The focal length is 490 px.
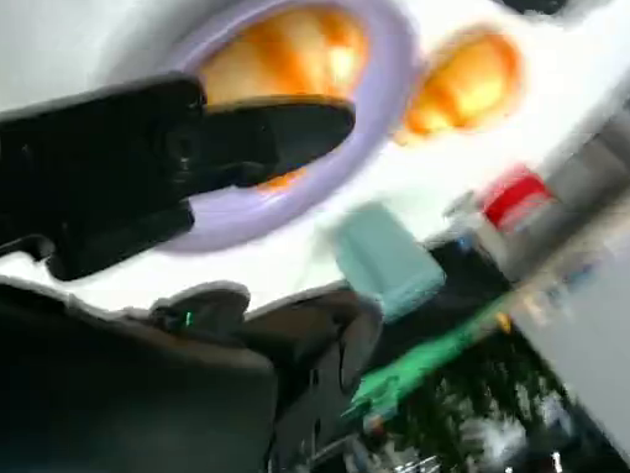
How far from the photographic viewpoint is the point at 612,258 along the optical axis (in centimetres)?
195.7

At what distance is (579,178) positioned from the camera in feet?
6.408

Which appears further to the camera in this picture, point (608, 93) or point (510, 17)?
point (608, 93)

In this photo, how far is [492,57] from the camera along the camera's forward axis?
35.7cm

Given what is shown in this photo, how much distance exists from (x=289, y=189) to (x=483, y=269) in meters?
0.737

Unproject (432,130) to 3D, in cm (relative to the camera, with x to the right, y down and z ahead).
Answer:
(9.1, -8.2, 38.4)

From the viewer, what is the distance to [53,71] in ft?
0.646

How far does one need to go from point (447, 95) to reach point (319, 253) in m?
0.230

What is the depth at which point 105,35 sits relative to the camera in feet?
0.652

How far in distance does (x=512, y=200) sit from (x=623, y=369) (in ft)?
5.858

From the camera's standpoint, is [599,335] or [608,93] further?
[599,335]

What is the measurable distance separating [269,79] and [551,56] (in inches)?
14.27

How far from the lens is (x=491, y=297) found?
39.22 inches

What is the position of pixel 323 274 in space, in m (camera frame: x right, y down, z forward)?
(0.009, 0.047, 0.593)

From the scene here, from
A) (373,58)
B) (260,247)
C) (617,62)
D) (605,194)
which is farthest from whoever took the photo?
(605,194)

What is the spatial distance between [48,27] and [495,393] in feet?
12.074

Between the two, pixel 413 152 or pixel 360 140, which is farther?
pixel 413 152

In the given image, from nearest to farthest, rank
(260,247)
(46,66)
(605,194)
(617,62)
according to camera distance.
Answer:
(46,66) < (260,247) < (617,62) < (605,194)

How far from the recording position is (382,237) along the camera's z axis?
0.488 m

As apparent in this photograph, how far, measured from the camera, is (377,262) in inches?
18.57

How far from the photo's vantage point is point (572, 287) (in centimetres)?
212.3

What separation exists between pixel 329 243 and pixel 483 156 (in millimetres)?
219

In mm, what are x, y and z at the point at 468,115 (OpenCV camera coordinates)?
(116, -91, 376)
